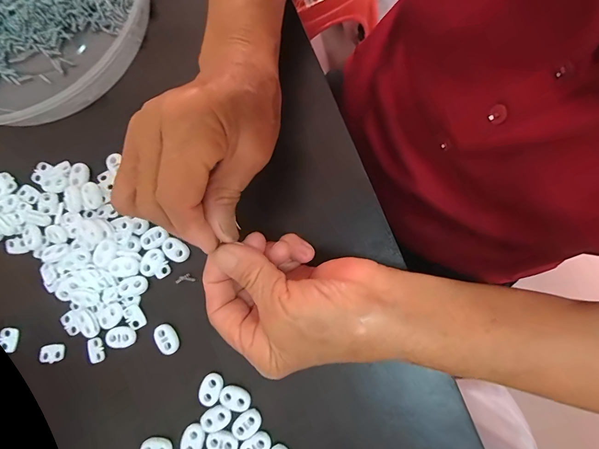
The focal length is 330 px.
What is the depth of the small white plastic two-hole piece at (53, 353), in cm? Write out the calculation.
Edge pixels: (39, 353), (65, 353)
Real size: about 2.0 cm
Size in pixels = 65 - 39 = 26 px
Depth = focal length * real size / size in pixels = 330 * 2.0 / 26 = 25.4 cm
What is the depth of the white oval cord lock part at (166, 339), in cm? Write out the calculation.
Edge pixels: (160, 324), (174, 353)
Real size: about 2.4 cm
Size in pixels = sqrt((174 - 160)^2 + (353 - 324)^2) = 32 px
Depth = focal length * real size / size in pixels = 330 * 2.4 / 32 = 24.8 cm
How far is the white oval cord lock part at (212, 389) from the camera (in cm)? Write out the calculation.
Edge pixels: (216, 373), (204, 406)
Real size: about 2.6 cm
Size in pixels = sqrt((216 - 204)^2 + (406 - 373)^2) = 35 px
Depth = focal length * real size / size in pixels = 330 * 2.6 / 35 = 24.5 cm
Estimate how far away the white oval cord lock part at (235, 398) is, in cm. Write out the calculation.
Edge pixels: (218, 398), (251, 398)
Real size: about 2.3 cm
Size in pixels = 251 - 218 = 33 px
Depth = focal length * real size / size in pixels = 330 * 2.3 / 33 = 23.0 cm
